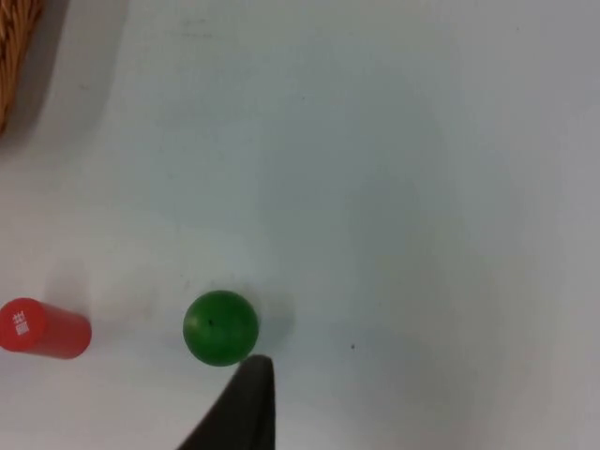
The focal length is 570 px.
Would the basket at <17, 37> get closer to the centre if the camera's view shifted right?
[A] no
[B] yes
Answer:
[A]
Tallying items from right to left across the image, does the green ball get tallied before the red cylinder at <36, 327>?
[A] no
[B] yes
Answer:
[B]
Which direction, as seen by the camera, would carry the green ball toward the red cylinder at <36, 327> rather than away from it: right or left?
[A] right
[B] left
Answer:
[B]
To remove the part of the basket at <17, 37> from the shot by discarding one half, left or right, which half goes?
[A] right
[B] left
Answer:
[B]
